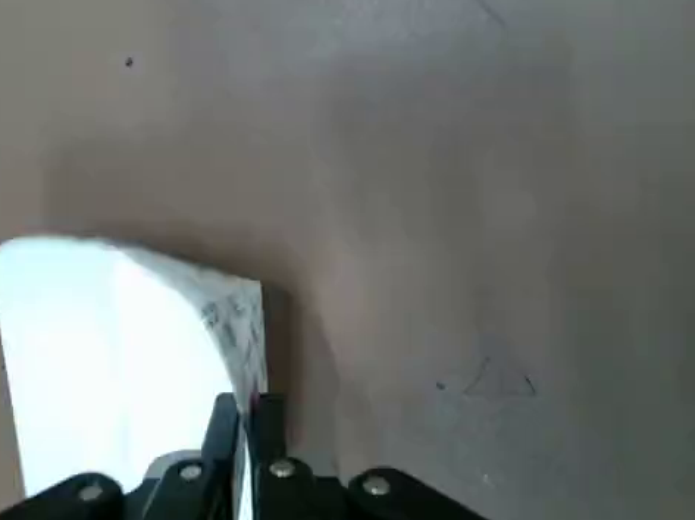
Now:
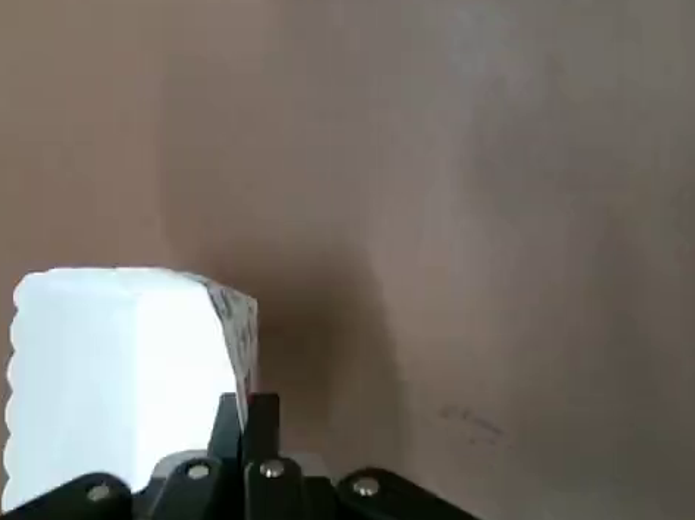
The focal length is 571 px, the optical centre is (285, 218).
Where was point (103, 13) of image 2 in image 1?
out of view
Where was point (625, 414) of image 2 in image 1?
out of view
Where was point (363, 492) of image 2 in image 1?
on the gripper
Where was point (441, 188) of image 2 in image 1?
out of view
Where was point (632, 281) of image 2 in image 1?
out of view
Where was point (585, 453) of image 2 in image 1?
out of view
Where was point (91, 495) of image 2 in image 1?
on the gripper
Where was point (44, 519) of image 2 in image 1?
on the gripper
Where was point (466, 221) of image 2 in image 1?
out of view
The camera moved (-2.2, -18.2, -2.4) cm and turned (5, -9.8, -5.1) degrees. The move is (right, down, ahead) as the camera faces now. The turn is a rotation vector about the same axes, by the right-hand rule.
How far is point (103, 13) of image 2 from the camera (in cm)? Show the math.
In image 1: out of view, so can't triangulate
Depth ≈ 25.5 cm
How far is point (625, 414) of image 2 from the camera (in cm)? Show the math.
In image 1: out of view, so can't triangulate
Depth ≈ 17.4 cm
